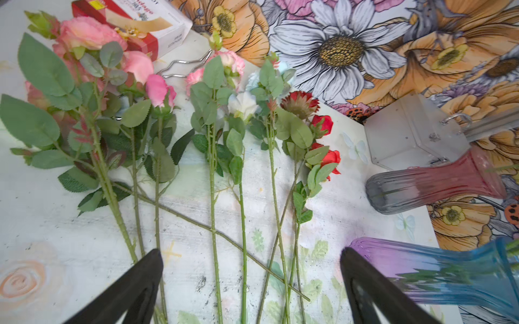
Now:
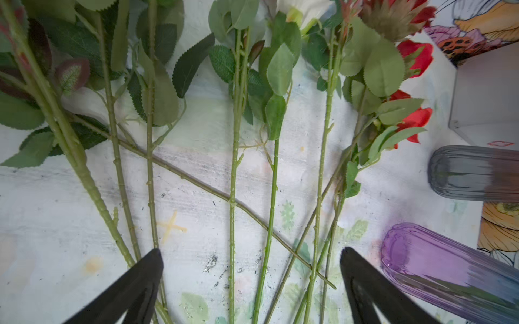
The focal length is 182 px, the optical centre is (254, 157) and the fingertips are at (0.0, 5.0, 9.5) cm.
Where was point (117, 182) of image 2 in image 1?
[135, 222]
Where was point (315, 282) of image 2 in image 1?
[292, 298]
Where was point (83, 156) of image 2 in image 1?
[117, 204]
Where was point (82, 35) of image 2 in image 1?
[121, 139]
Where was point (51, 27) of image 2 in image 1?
[107, 137]
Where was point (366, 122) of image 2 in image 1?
[301, 165]
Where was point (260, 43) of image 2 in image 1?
[220, 130]
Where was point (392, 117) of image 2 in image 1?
[315, 159]
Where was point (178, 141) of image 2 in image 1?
[174, 192]
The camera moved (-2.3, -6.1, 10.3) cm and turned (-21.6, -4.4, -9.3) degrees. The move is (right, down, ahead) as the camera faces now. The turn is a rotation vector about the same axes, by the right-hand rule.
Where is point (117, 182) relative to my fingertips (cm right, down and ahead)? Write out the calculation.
Same point in image 1: (135, 222)
Lens distortion: small, but non-square pixels can throw off triangulation
Depth by eye ≈ 16.4 cm
Right of the camera ≈ -12.3 cm
Down from the camera ≈ 2.1 cm
From the fingertips = (right, down, depth) - fingertips = (-12.3, 2.1, 16.4) - (0.0, 5.0, 9.5) = (-12.3, -2.9, 6.9) cm
Would closing now pinch that exact spot? no
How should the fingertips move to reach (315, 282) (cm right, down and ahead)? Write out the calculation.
Same point in image 1: (292, 298)
Lens distortion: small
Corrected for the turn = (292, 298) rotated by (21.6, 4.4, 9.3) degrees = (284, 215)
Shift in y = 215 - 282 = -67 px
Pixels from centre = 215 - 157 = 58 px
Depth = (focal length * move down - pixels from centre * move ahead) / shift = (182 * (-6.1) - 58 * 10.3) / (-67) = (-1110.2 - 597.4) / (-67) = -1707.6 / (-67) = 25.5 cm
Right of the camera ≈ 8.7 cm
Down from the camera ≈ 16.5 cm
From the fingertips = (right, down, depth) - fingertips = (8.7, 16.5, 25.5) - (0.0, 5.0, 9.5) = (8.7, 11.5, 16.0) cm
Would closing now pinch that exact spot? no
